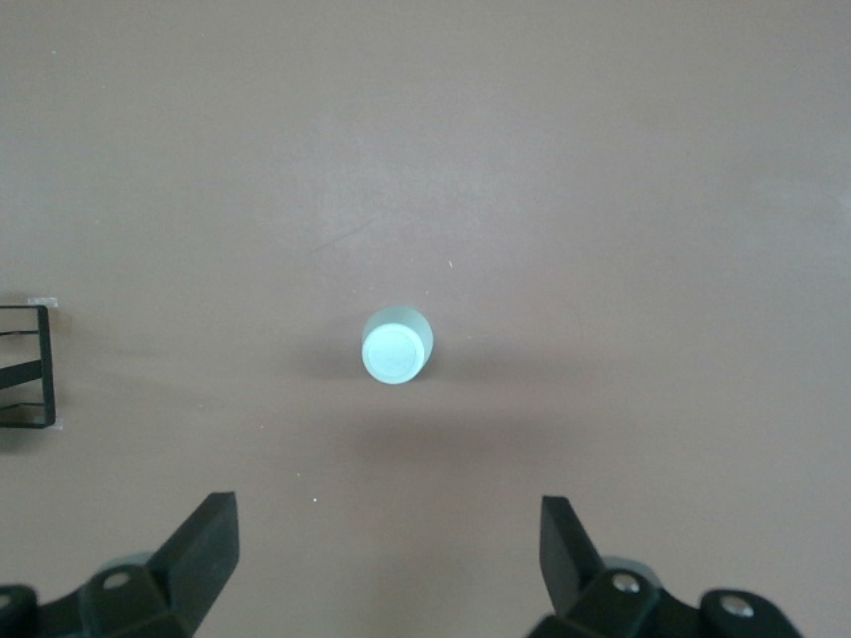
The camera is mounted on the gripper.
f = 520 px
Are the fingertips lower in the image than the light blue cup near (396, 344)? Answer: Yes
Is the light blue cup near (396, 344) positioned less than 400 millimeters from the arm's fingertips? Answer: Yes
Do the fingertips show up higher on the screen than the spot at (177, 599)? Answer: Yes
